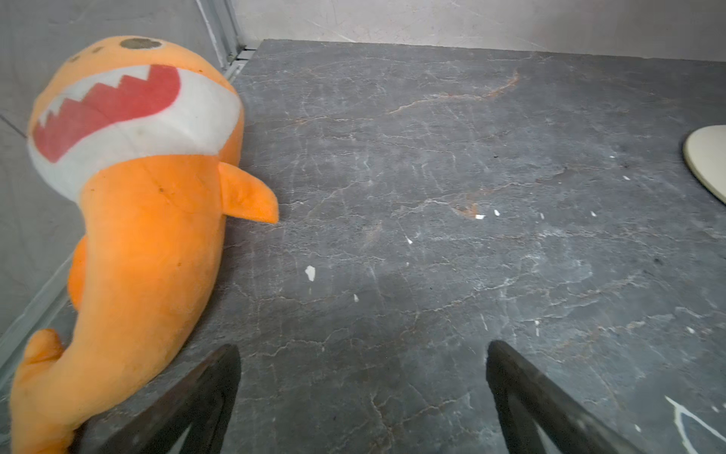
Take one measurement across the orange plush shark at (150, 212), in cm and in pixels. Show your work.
Actual size ≈ 18.7 cm
Edges: (139, 389), (161, 41)
Size in pixels = sqrt((161 - 139)^2 + (389 - 41)^2) = 349 px
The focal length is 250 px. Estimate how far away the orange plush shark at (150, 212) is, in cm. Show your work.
Distance = focal length * actual size / size in pixels = 250 * 18.7 / 349 = 13.4 cm
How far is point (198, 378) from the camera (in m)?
0.08
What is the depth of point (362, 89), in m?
0.29
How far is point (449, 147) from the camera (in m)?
0.24
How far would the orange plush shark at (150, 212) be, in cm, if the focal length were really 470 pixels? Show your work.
Distance = focal length * actual size / size in pixels = 470 * 18.7 / 349 = 25.2 cm
